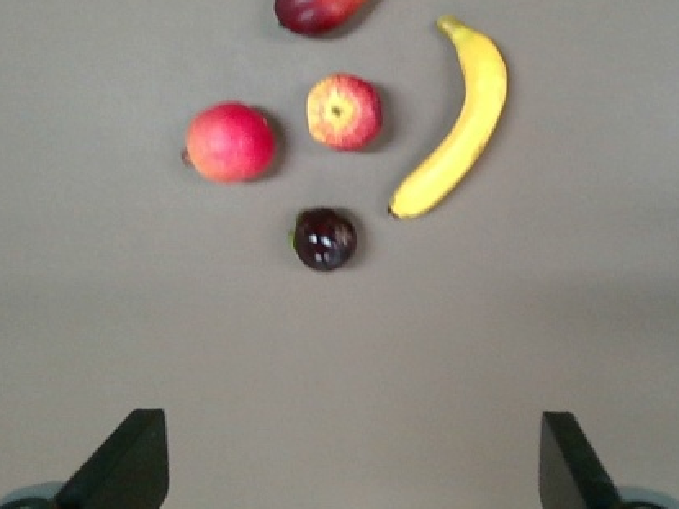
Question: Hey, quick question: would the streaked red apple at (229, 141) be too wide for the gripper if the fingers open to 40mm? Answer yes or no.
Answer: Yes

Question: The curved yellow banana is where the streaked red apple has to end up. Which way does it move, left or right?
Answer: Right

